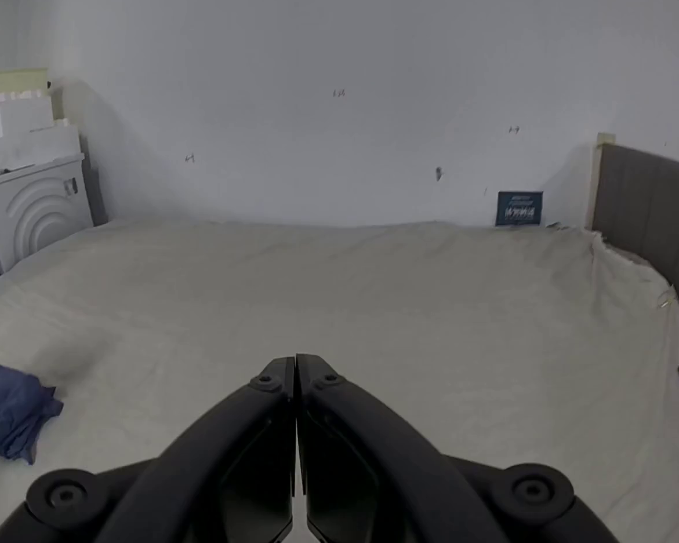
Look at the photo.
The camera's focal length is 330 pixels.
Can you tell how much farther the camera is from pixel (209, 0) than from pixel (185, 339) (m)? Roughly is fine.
0.32 m
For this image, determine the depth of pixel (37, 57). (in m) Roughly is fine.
1.08 m
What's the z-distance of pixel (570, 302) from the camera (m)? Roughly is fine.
0.60 m
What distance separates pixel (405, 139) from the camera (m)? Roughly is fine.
1.04 m
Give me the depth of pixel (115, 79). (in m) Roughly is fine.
1.09 m
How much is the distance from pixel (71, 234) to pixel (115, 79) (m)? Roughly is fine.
0.76 m
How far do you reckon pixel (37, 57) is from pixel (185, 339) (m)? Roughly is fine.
2.09 m
